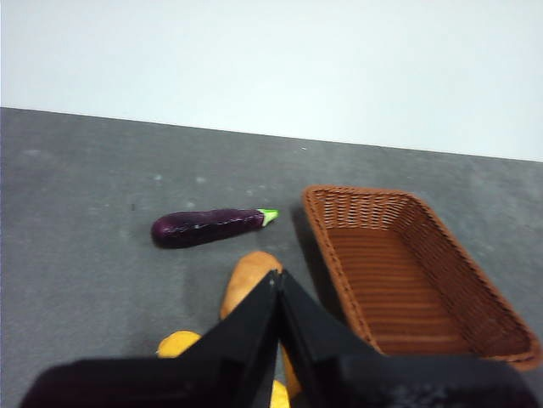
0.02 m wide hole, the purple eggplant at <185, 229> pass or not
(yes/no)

no

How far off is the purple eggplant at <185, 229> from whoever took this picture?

It's roughly 46 cm from the lens.

